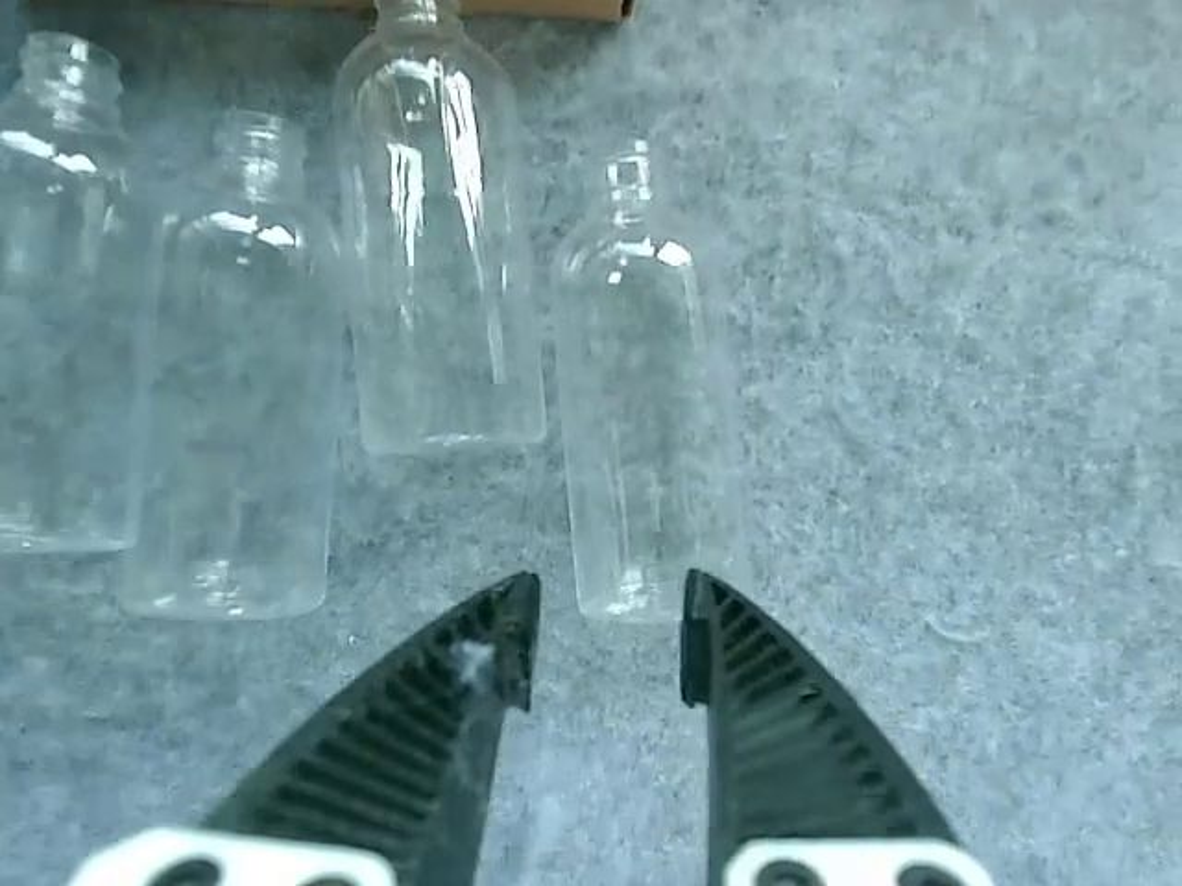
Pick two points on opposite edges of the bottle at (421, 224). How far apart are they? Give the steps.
Real size ~ 4.5 cm
Opposite edges: (344, 232), (522, 215)
Apparent size = sqrt((522 - 344)**2 + (232 - 215)**2) = 179 px
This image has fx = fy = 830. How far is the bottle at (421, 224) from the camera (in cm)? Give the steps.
Depth = focal length * real size / apparent size = 830 * 4.5 / 179 = 20.9 cm
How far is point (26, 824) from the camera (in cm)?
19.9
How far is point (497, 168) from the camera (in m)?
0.214
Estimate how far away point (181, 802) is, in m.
0.204
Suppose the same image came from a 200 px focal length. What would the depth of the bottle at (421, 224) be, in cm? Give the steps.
Depth = focal length * real size / apparent size = 200 * 4.5 / 179 = 5.0 cm
